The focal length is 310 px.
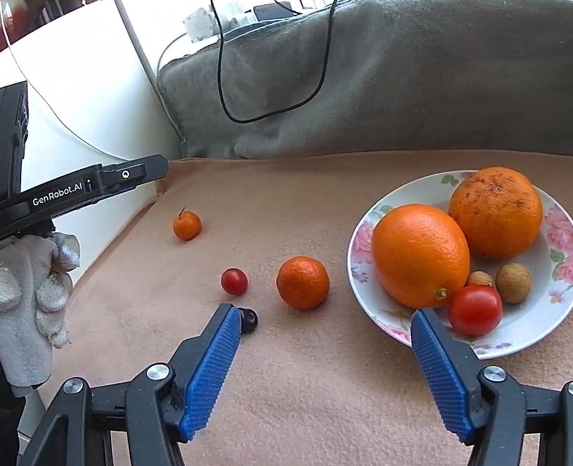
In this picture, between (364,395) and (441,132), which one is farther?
(441,132)

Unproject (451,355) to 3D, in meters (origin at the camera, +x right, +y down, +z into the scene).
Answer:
(0.048, 0.036, 0.077)

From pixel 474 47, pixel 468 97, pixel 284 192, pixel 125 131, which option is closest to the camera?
pixel 474 47

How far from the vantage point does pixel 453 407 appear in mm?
64

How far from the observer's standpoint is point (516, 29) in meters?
0.170

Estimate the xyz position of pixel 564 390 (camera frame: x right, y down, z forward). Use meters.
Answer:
(0.076, 0.045, 0.052)

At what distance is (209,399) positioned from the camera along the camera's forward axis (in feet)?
0.264

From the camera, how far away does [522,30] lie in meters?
0.168

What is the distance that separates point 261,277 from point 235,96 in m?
0.252

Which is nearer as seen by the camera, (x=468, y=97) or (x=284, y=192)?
(x=468, y=97)

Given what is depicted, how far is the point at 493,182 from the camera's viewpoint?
17.8 centimetres

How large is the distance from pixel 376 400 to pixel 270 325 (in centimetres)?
10.7

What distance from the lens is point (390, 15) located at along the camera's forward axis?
0.747 feet

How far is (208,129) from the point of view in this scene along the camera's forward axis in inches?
19.26

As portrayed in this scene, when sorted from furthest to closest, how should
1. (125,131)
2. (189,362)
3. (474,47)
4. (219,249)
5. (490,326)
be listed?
(125,131) > (219,249) > (474,47) > (490,326) > (189,362)

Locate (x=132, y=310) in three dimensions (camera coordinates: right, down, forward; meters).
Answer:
(-0.181, 0.089, 0.323)

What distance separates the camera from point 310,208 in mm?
338

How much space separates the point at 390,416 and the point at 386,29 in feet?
1.036

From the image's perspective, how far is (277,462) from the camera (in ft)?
0.505

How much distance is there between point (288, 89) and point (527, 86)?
0.873 feet

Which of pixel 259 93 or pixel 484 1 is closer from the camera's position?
pixel 484 1

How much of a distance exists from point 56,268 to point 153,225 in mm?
283

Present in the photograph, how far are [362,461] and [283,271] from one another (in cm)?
14.7
